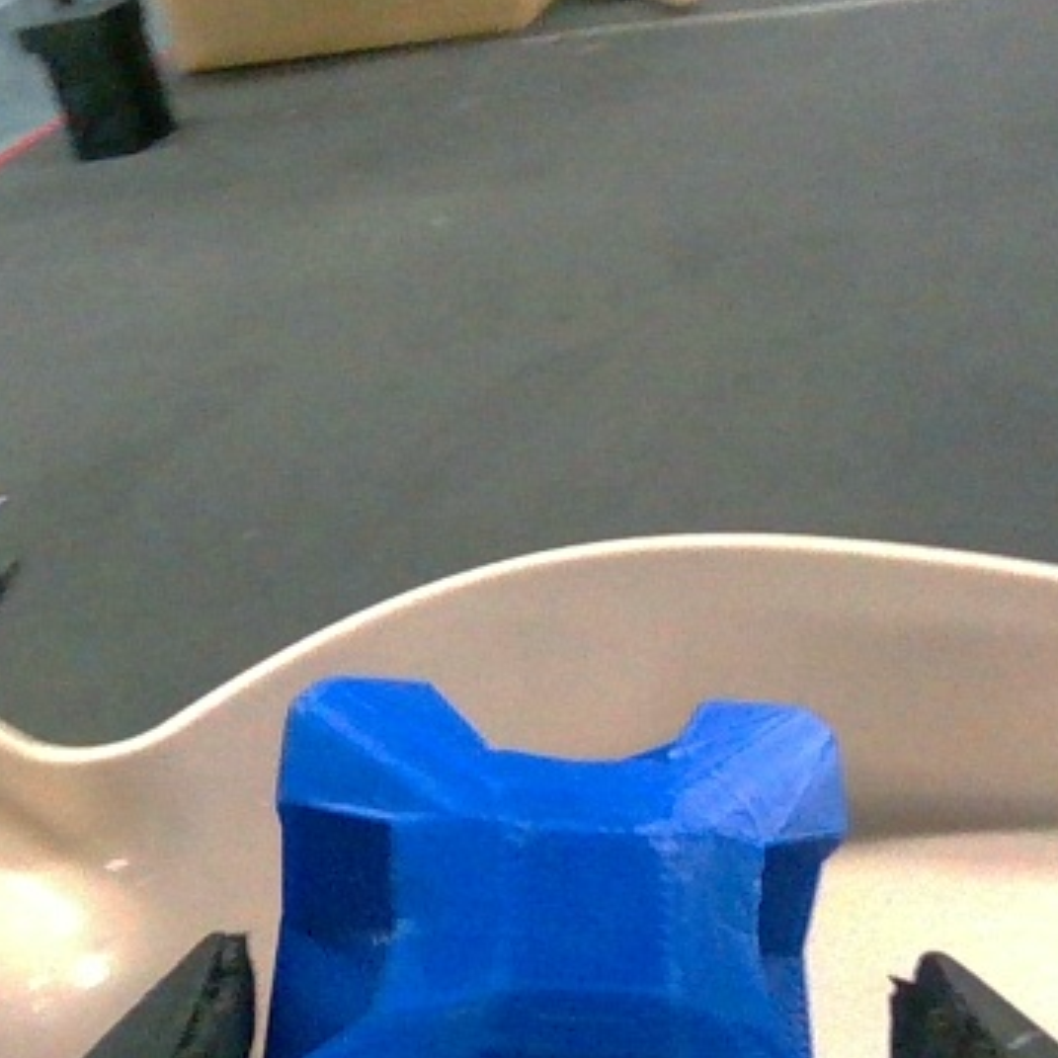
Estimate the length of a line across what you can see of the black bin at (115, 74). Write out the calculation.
Real size ~ 11.8 cm
Opposite edges: (54, 94), (156, 62)
Apparent size = sqrt((156 - 54)**2 + (94 - 62)**2) = 107 px
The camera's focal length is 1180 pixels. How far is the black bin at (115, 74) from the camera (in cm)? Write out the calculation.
Depth = focal length * real size / apparent size = 1180 * 11.8 / 107 = 130.1 cm
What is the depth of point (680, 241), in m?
0.80
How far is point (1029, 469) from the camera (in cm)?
51.6
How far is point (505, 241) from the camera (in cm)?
85.7
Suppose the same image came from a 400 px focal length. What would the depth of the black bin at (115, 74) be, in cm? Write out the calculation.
Depth = focal length * real size / apparent size = 400 * 11.8 / 107 = 44.1 cm
